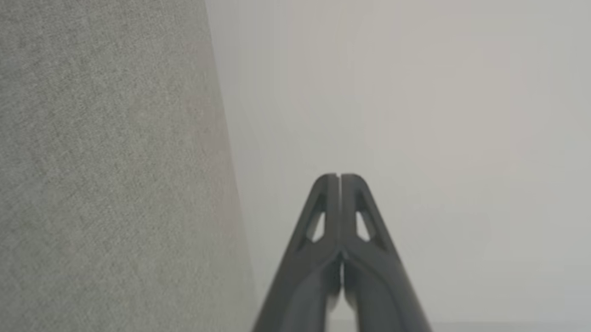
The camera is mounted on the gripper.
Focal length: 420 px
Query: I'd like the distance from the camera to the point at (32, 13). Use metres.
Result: 0.179 m
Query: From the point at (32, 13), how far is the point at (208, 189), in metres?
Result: 0.212 m
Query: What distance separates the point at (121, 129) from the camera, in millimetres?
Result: 242 mm
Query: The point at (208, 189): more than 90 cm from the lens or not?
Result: no
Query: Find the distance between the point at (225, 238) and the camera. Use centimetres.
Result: 42.2 cm
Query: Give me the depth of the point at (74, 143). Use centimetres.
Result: 20.6 cm
